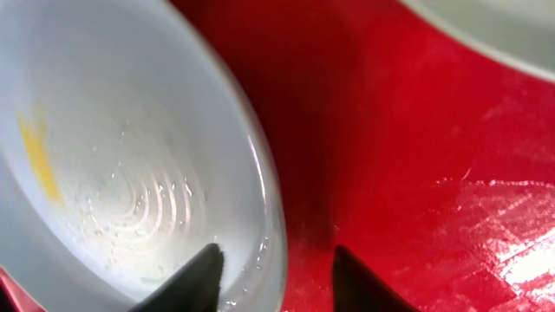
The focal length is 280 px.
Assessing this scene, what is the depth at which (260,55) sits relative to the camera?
0.09 meters

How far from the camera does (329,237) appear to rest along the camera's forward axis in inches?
4.08

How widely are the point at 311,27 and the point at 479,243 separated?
8.3 centimetres

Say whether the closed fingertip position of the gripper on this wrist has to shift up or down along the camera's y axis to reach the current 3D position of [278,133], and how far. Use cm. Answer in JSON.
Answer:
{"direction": "up", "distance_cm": 4.2}

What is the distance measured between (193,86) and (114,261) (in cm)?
10.1

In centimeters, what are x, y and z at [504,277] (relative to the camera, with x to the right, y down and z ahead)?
(7.1, 3.8, 8.6)

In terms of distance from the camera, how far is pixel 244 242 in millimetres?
110

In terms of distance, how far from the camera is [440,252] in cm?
9.1

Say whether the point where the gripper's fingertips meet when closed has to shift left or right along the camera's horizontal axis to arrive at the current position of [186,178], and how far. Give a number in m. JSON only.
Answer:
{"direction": "left", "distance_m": 0.034}

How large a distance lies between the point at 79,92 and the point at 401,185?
5.04 inches

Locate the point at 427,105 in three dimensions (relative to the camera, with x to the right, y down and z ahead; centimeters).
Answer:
(4.3, -1.4, 7.8)

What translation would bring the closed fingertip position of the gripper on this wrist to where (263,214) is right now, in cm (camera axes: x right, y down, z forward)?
(-0.4, -1.3, 0.9)

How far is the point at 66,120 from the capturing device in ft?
0.40

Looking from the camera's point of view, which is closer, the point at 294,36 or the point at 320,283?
the point at 294,36

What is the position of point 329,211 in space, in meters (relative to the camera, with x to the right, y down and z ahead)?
(0.020, 0.020, 0.100)

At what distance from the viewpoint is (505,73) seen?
0.229 feet

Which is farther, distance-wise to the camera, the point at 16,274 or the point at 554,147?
the point at 16,274

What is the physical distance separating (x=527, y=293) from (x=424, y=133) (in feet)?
0.20

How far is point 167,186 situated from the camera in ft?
0.37

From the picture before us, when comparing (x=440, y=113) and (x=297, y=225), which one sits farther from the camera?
(x=297, y=225)

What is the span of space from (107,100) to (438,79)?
0.12m

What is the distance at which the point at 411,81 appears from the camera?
78 millimetres

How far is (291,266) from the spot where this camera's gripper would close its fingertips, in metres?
0.02

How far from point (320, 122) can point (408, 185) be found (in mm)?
34

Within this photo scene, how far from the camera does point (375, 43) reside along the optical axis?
3.06 inches

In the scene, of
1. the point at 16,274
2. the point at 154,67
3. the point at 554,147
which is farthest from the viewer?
the point at 16,274

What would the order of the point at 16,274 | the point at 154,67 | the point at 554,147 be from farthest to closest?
the point at 16,274 > the point at 154,67 > the point at 554,147
